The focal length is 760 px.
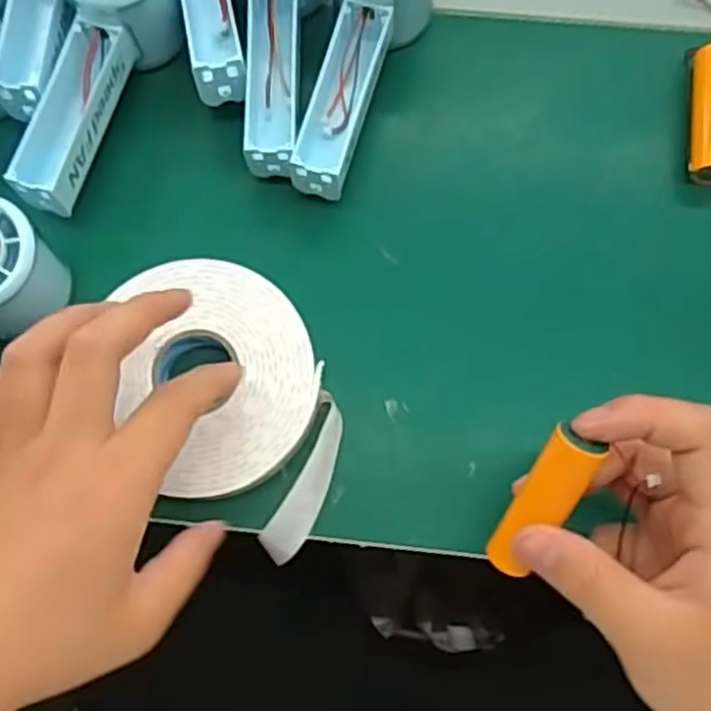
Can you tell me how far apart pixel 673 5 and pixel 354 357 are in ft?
0.885

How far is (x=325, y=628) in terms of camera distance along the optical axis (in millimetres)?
650

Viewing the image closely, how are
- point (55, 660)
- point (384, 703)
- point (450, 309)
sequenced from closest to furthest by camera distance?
point (55, 660), point (450, 309), point (384, 703)

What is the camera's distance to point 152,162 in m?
0.418

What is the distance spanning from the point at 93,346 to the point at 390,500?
0.159 m

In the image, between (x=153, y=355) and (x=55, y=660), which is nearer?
(x=55, y=660)

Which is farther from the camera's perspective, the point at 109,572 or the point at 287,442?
the point at 287,442

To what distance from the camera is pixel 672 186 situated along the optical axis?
0.412 meters

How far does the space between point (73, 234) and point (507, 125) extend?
242 mm

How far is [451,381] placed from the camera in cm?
38.9

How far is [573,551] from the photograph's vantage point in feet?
0.963

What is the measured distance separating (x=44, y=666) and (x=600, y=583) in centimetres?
20.9

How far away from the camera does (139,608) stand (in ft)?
0.923

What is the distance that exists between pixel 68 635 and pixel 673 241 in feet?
1.128

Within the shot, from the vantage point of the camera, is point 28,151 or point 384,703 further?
point 384,703

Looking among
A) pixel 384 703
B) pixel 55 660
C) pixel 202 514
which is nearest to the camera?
pixel 55 660

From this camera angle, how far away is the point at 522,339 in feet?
1.303

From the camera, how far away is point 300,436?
362 millimetres

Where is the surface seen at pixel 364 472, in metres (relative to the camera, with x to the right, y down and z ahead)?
(0.004, 0.059, 0.375)

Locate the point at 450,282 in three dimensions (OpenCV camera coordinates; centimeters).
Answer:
(4.9, -3.7, 40.1)

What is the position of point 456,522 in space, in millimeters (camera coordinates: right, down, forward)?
(48, 81, 362)

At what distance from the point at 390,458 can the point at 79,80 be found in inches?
10.02

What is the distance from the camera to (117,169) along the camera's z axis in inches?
16.37
